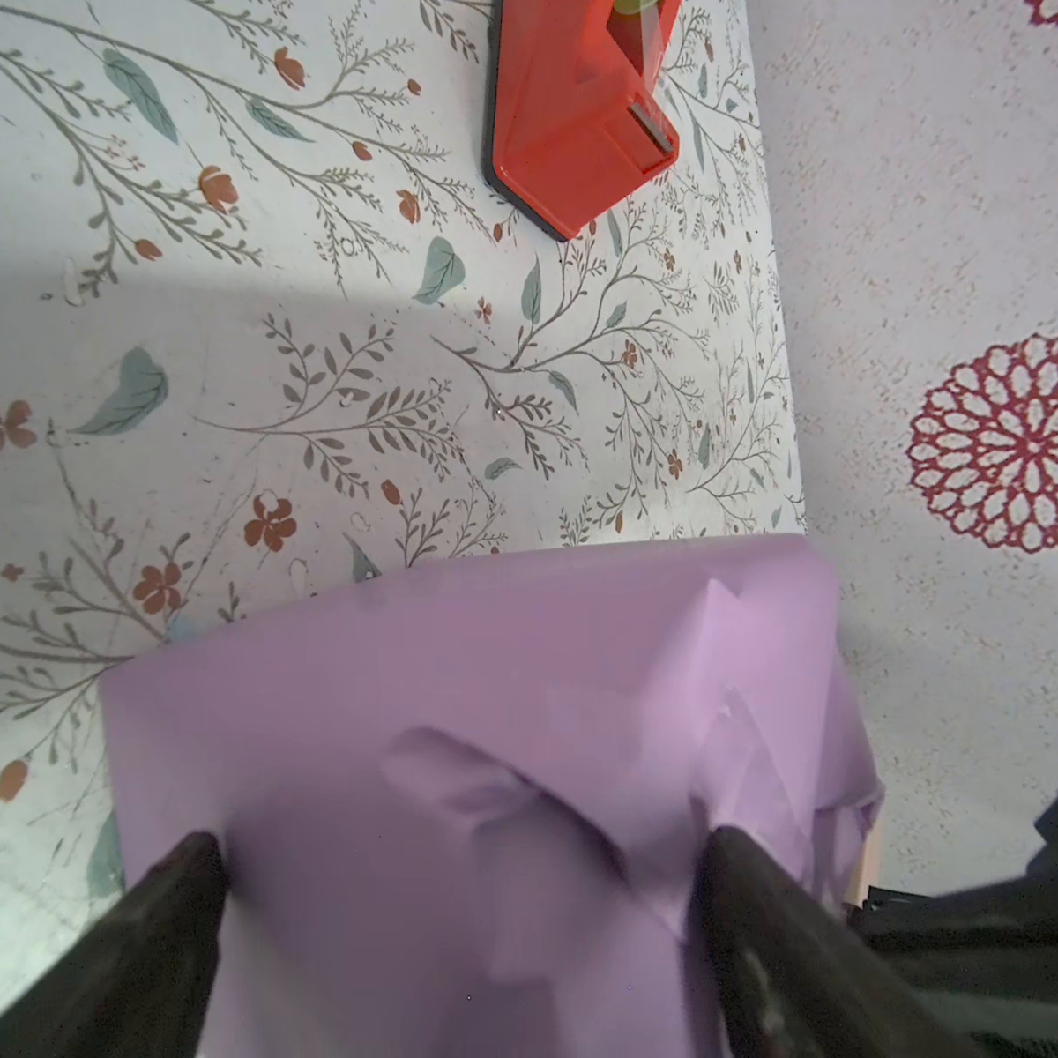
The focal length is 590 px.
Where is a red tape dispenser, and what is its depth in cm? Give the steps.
Position in the image: (579, 126)
Edges: (490, 117), (668, 121)
Span in the image = √((668 - 490)² + (121 - 117)²) = 178 px
Physical span ≈ 7.6 cm
Distance = focal length · physical span / span in the image = 590 · 7.6 / 178 = 25.2 cm
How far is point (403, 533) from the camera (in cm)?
21.1
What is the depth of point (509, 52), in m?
0.262
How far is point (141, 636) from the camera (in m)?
0.152
